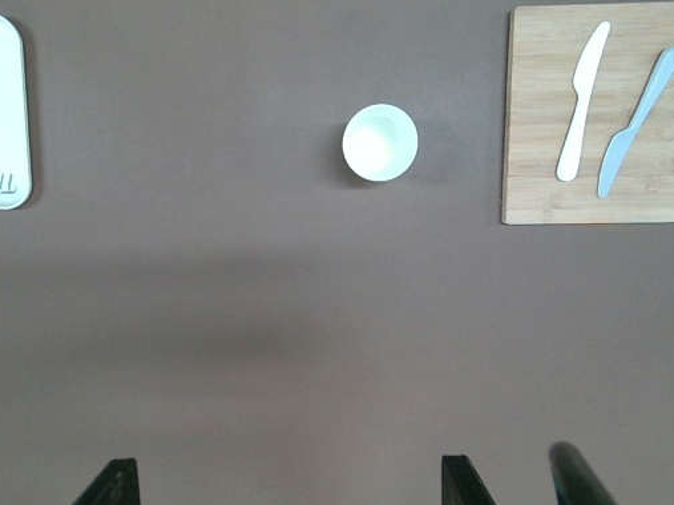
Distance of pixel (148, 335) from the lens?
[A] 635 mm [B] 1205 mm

A

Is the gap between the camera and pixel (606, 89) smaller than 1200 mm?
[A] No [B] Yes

B

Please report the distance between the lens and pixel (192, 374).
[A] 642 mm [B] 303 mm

A

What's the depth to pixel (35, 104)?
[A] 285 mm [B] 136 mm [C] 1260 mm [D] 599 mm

D

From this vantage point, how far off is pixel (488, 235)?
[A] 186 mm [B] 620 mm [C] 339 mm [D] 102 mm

B

